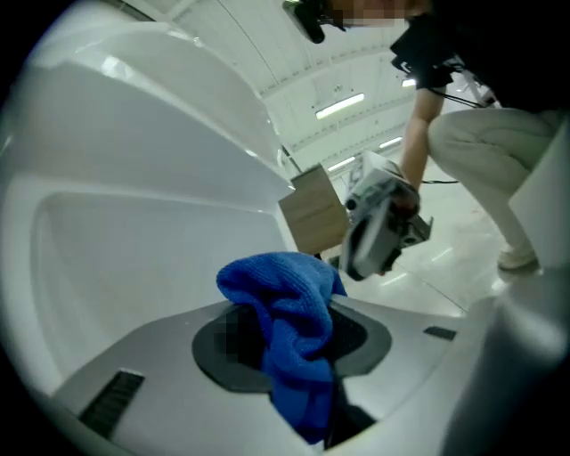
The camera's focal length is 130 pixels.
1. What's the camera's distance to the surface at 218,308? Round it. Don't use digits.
seven centimetres
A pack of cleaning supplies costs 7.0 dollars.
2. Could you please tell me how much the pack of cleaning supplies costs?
The pack of cleaning supplies costs 7.0 dollars.
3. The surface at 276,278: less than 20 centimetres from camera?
yes
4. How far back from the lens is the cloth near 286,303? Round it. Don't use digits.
seven centimetres
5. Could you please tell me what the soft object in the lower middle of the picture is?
A blue cloth
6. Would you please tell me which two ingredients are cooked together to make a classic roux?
Flour and fat
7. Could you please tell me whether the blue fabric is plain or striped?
Plain
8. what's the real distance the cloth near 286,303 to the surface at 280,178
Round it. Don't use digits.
fourteen centimetres
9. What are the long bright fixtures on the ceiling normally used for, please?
Lighting
